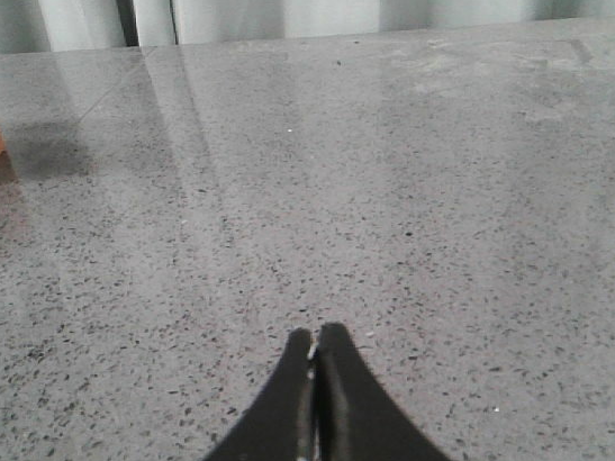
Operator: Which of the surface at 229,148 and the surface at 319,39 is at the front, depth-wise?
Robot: The surface at 229,148 is nearer the lens.
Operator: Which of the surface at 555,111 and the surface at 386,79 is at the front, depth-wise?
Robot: The surface at 555,111 is nearer the lens.
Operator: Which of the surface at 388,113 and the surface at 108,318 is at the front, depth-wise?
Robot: The surface at 108,318 is nearer the lens.
